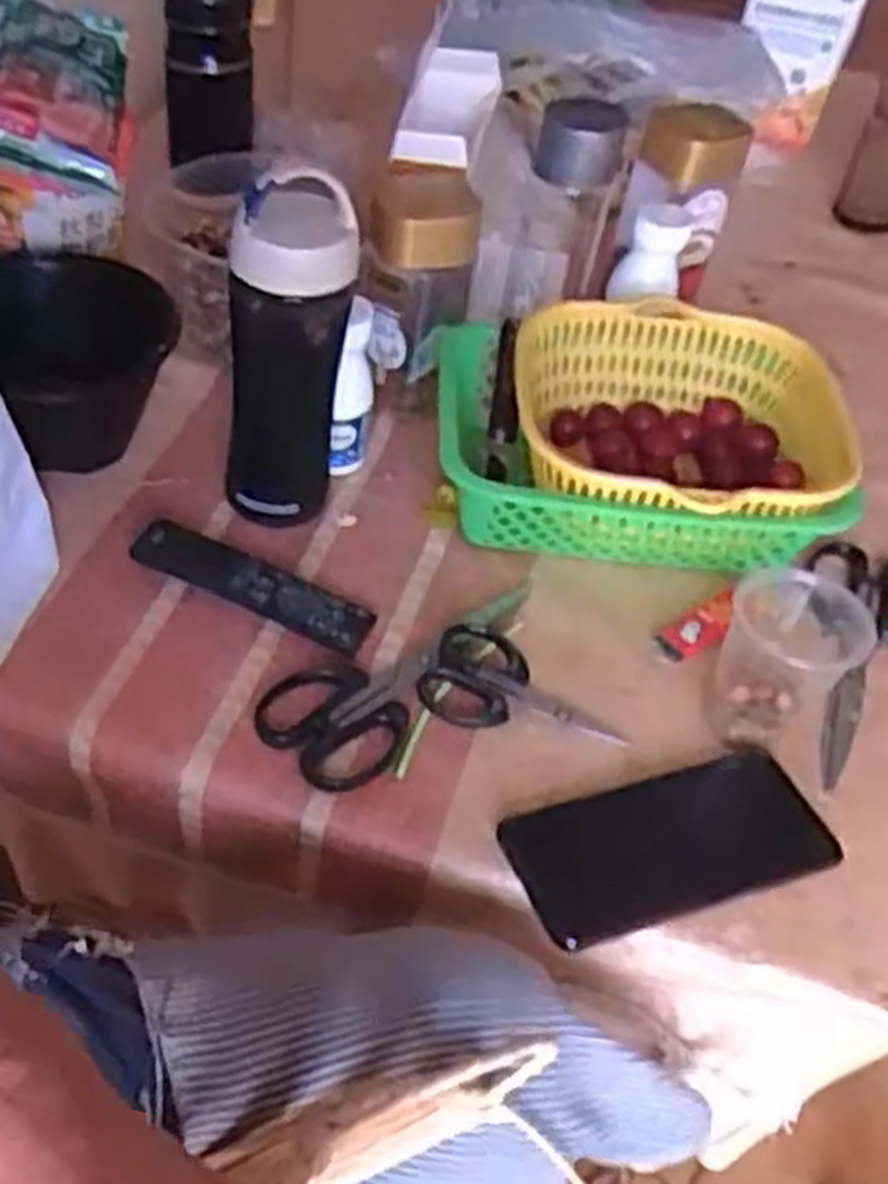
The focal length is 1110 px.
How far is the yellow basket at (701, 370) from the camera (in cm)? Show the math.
Edges: (517, 407), (852, 418)
Actual size parallel to the image plane ≈ 21.4 cm
Size in pixels = √((852 - 517)² + (418 - 407)²) = 335 px
Distance from the camera = focal length · actual size / size in pixels = 1110 · 21.4 / 335 = 70.9 cm
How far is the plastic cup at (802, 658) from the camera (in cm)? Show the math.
Edges: (772, 567), (771, 750)
Actual size parallel to the image plane ≈ 9.7 cm
Size in pixels = √((772 - 771)² + (750 - 567)²) = 183 px
Distance from the camera = focal length · actual size / size in pixels = 1110 · 9.7 / 183 = 58.8 cm
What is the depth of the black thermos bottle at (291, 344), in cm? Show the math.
Edges: (296, 161), (289, 527)
Actual size parallel to the image plane ≈ 21.0 cm
Size in pixels = √((296 - 289)² + (527 - 161)²) = 366 px
Distance from the camera = focal length · actual size / size in pixels = 1110 · 21.0 / 366 = 63.7 cm
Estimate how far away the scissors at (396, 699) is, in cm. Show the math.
Edges: (254, 710), (521, 608)
Actual size parallel to the image plane ≈ 16.1 cm
Size in pixels = √((521 - 254)² + (710 - 608)²) = 286 px
Distance from the camera = focal length · actual size / size in pixels = 1110 · 16.1 / 286 = 62.5 cm
